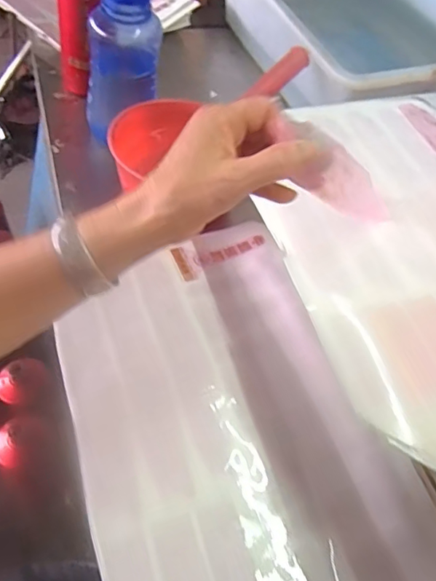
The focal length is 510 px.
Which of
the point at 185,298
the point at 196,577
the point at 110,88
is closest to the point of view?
the point at 196,577

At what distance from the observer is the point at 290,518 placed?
1.417 feet

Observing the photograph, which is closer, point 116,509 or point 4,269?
point 4,269

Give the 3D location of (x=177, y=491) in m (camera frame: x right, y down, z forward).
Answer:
(-0.033, 0.158, 0.424)

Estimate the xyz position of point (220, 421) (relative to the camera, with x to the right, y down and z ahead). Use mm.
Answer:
(2, 113, 466)

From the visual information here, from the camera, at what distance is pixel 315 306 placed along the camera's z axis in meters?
0.428

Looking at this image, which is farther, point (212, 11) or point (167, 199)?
point (212, 11)

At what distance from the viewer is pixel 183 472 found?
43.4cm

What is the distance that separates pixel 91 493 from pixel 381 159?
0.444 meters

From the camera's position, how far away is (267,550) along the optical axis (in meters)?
0.412

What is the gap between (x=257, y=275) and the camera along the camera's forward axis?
57.6cm

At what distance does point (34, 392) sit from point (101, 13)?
577mm

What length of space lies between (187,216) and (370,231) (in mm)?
232

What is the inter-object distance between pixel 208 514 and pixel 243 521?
0.093 feet

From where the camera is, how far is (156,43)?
24.18 inches

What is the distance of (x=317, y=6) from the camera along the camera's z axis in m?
1.013

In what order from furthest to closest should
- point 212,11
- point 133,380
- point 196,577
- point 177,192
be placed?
point 212,11
point 133,380
point 196,577
point 177,192

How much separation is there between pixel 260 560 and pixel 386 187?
0.366 metres

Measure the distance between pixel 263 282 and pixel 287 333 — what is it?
6.8 centimetres

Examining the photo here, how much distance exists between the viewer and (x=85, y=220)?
0.312m

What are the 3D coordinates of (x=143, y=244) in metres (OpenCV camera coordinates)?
(-0.046, -0.031, 0.315)

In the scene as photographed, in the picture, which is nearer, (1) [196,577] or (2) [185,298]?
(1) [196,577]

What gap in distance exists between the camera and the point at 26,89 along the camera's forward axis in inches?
71.19
